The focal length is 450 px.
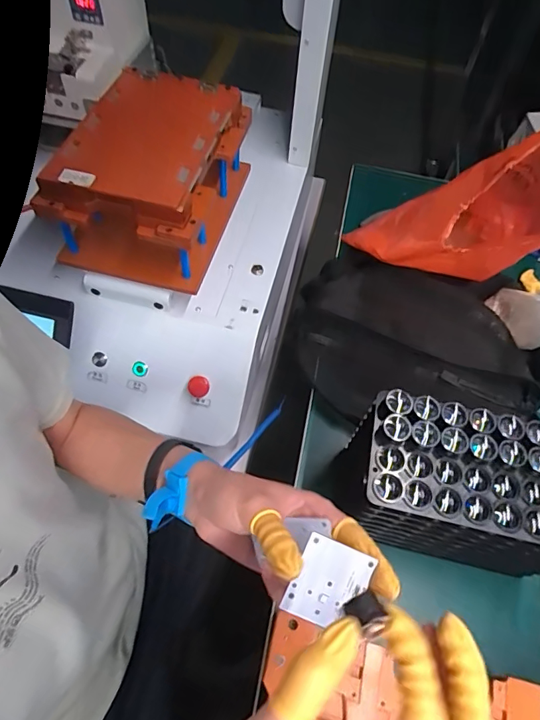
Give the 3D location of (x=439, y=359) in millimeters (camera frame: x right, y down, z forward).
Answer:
(205, 0, 549)

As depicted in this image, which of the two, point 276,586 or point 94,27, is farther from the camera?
point 94,27

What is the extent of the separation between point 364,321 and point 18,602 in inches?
17.54

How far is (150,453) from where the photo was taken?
1.375 feet

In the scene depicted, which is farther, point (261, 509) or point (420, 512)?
point (420, 512)

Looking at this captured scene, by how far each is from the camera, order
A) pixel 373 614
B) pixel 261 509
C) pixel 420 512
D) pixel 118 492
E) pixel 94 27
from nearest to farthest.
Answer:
pixel 373 614 → pixel 261 509 → pixel 420 512 → pixel 118 492 → pixel 94 27

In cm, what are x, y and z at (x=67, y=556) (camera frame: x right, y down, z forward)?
(-17.4, 16.9, 39.1)

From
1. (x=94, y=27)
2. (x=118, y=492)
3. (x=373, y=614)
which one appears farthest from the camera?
(x=94, y=27)

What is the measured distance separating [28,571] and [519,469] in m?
0.390

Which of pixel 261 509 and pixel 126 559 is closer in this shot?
pixel 261 509

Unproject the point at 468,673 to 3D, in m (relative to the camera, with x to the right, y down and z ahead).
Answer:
(0.094, 0.149, 0.216)

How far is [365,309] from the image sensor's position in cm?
56.4

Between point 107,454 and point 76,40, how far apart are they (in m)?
0.581

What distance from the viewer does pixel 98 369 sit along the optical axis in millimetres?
644

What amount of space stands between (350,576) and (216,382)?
1.281 feet

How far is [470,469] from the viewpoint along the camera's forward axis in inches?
14.79

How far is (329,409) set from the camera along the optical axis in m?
0.539

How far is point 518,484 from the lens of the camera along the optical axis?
1.213ft

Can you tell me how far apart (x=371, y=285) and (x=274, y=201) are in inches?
11.09

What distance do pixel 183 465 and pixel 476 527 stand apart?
0.233 meters

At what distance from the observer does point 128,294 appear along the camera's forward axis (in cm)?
61.4

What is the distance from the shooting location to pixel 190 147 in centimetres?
53.2

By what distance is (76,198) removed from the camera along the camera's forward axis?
1.676 feet
